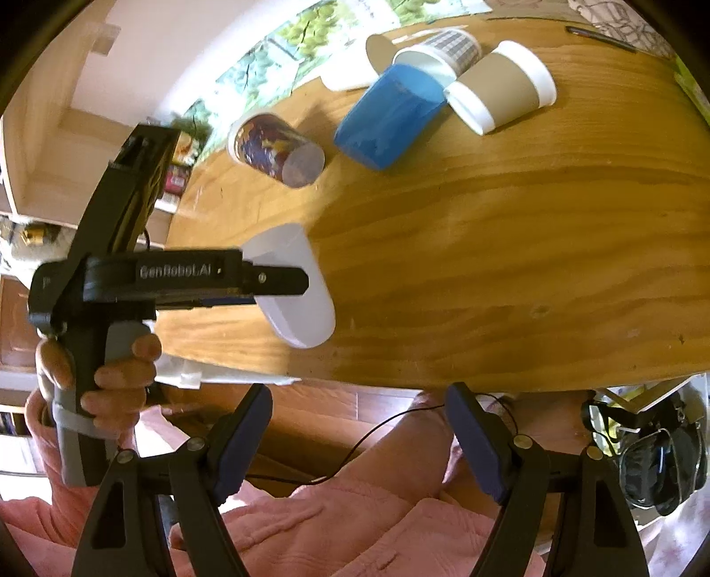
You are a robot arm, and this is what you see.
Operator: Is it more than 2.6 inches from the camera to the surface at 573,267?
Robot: Yes.
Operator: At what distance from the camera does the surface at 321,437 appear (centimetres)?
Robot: 117.4 centimetres.
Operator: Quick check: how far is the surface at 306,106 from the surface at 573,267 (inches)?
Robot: 16.1 inches.
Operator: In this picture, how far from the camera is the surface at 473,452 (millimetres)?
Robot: 82 millimetres.
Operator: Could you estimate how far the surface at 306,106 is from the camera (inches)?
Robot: 12.9 inches.
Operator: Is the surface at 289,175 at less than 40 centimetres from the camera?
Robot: Yes.
